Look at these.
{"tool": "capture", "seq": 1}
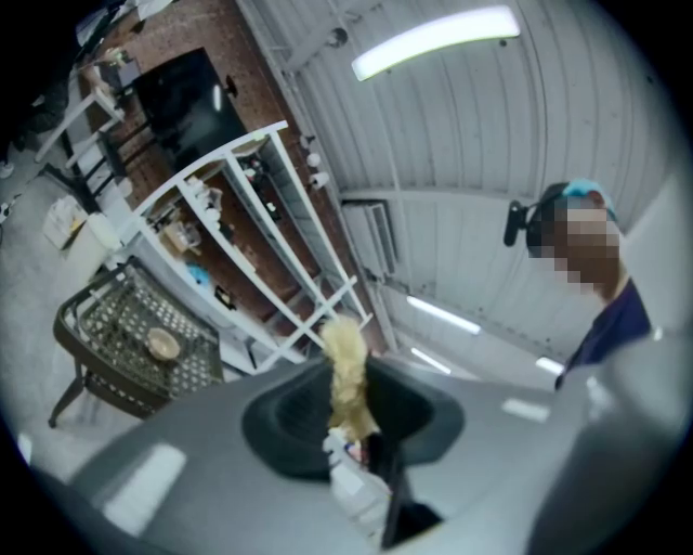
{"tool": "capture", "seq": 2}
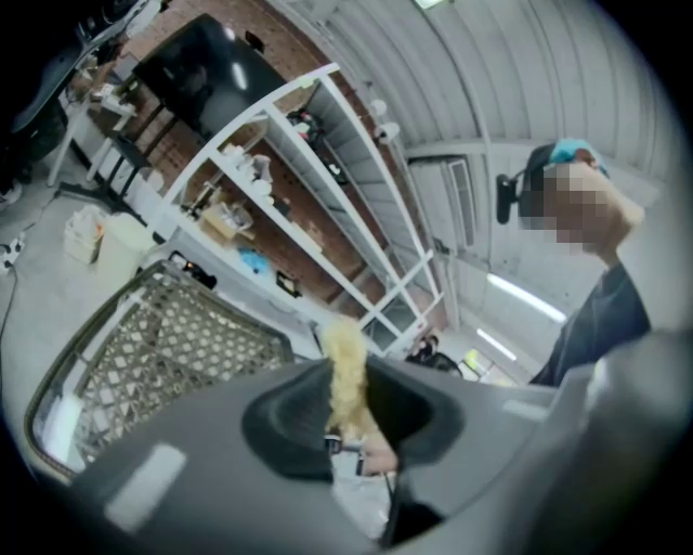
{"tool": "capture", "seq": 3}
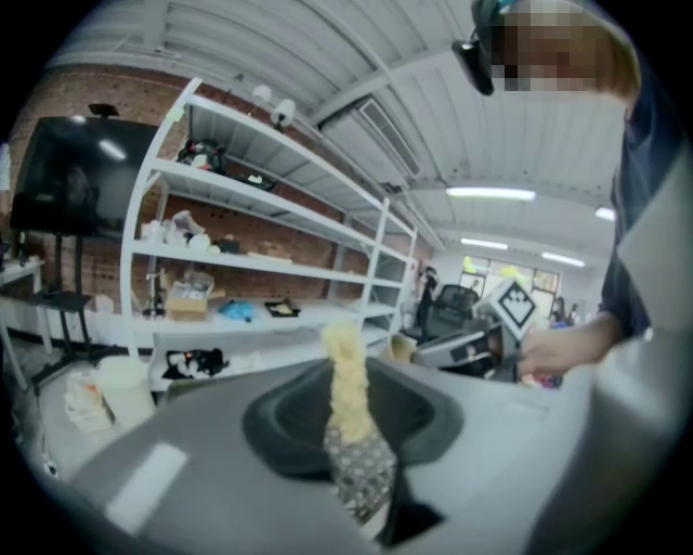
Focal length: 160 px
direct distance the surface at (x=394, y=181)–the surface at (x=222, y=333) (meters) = 2.86
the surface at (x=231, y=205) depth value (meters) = 1.12
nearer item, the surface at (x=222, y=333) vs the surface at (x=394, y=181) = surface at (x=222, y=333)
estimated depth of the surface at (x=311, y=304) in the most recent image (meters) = 1.71
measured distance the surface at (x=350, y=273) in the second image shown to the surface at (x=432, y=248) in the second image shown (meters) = 1.54
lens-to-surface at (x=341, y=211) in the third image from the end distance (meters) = 2.28
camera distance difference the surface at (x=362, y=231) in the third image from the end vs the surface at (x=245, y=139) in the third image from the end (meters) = 1.43
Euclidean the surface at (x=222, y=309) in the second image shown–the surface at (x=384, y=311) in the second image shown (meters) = 2.48
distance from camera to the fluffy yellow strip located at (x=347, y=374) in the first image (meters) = 0.09
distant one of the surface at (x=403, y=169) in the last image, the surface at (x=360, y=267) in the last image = surface at (x=360, y=267) in the last image
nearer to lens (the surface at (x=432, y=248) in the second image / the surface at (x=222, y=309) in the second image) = surface at (x=222, y=309) in the second image
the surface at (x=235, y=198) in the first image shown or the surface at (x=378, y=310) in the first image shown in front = surface at (x=235, y=198) in the first image shown
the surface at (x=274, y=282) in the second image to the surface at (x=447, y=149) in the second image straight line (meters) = 1.99
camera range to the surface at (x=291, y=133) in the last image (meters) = 1.34
